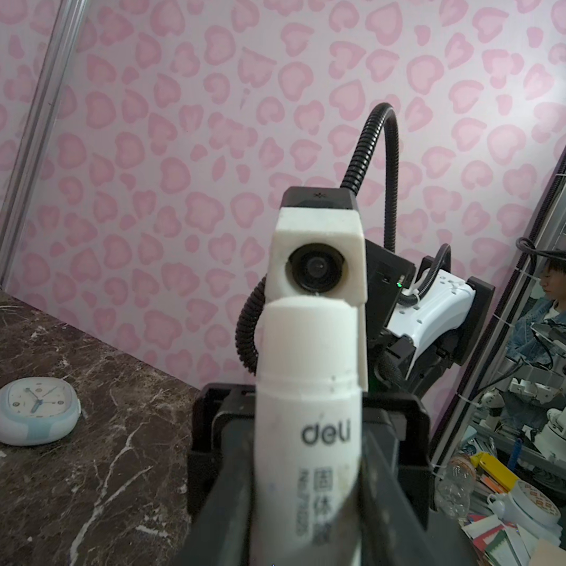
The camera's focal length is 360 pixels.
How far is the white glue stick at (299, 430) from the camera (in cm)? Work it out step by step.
Physical size ≈ 2.4 cm
Edges: (254, 430), (362, 431)
Apparent size = √((362 - 254)² + (431 - 430)²) = 108 px
Depth = focal length × physical size / apparent size = 360 × 2.4 / 108 = 8.0 cm
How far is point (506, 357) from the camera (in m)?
0.723
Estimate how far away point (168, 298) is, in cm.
78.3
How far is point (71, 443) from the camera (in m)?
0.495
